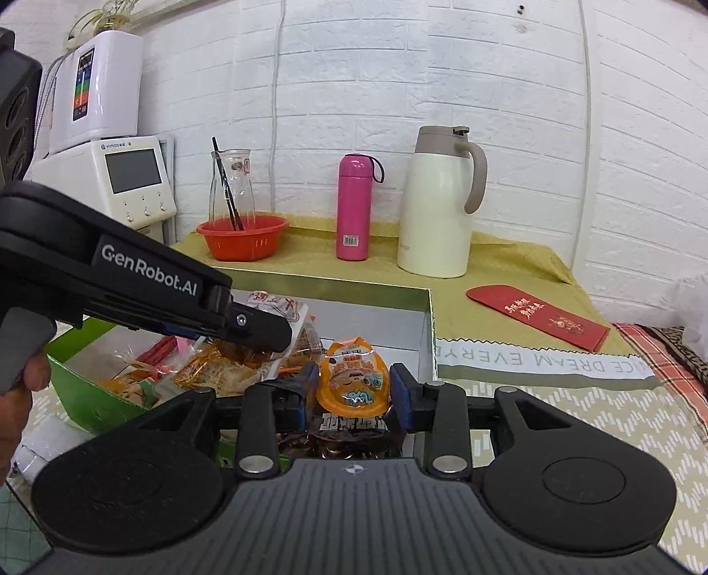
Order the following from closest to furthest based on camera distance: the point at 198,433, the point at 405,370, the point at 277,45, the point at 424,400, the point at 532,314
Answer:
the point at 198,433 < the point at 424,400 < the point at 405,370 < the point at 532,314 < the point at 277,45

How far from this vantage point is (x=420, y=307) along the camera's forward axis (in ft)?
0.99

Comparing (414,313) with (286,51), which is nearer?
(414,313)

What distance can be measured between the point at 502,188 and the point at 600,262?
282 millimetres

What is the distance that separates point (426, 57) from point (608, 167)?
43.2 centimetres

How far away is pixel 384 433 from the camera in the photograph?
0.16 meters

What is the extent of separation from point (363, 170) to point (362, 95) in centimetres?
17.2

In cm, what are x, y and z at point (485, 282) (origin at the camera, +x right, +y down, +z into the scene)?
(21.9, -0.9, 53.1)

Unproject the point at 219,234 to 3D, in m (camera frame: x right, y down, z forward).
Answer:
(-0.235, -0.092, 0.532)

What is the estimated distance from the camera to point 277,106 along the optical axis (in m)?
0.61

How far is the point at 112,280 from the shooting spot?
0.217 ft

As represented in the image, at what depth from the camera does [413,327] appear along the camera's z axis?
12.26 inches

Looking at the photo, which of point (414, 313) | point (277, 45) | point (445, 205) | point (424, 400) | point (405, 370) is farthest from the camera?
point (277, 45)

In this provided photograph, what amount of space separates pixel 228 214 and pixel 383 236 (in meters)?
0.31

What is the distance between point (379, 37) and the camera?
520 mm

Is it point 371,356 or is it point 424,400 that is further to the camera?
point 371,356

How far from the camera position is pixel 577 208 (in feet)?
1.81

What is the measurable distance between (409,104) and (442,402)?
0.62 metres

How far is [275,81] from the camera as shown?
0.59 metres

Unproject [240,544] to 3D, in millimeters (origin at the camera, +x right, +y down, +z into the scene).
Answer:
(-17, 37, 35)

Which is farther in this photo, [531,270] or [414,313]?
[531,270]

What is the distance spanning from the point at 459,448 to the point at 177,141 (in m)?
0.88

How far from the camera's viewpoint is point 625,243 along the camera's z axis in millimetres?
541
